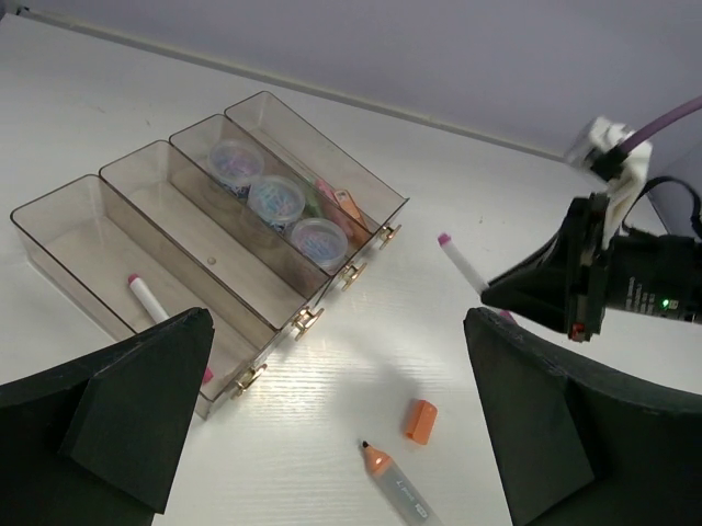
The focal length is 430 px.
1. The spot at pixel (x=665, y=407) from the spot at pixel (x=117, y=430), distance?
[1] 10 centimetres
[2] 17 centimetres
[1]
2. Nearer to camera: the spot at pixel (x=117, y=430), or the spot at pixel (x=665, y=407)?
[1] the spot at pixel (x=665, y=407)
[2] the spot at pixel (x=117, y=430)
[1]
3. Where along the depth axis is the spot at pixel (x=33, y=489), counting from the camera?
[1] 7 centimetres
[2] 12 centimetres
[1]
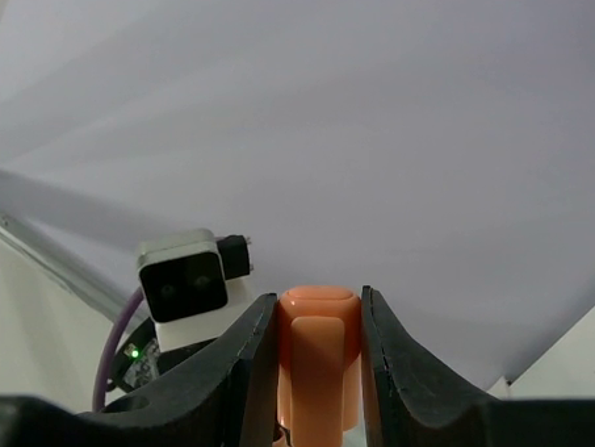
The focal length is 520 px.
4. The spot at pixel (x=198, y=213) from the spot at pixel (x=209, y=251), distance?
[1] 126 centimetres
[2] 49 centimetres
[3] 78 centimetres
[2]
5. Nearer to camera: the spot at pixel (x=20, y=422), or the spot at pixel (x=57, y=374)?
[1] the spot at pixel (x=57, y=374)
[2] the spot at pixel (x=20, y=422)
[2]
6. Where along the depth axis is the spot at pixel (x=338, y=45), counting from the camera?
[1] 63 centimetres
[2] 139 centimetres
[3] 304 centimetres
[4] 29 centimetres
[1]
